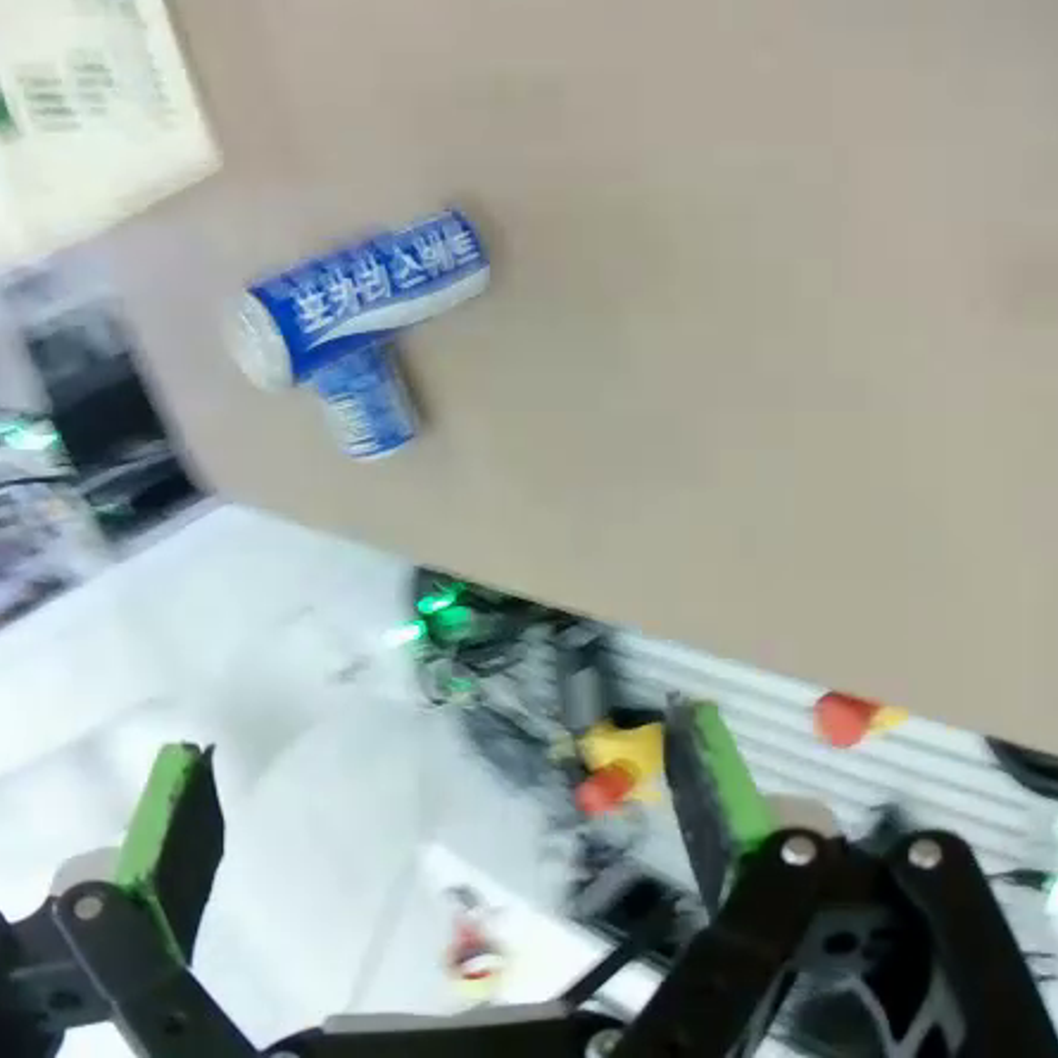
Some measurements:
<question>How wide is the blue can @ [300, 319] from the gripper's point of view, in inches? Round it. Write numbers in words.</question>
<answer>Two inches.</answer>
<question>What's your best estimate of how long the blue can @ [300, 319] is, in inches? Round it. Write numbers in words.</question>
<answer>Six inches.</answer>
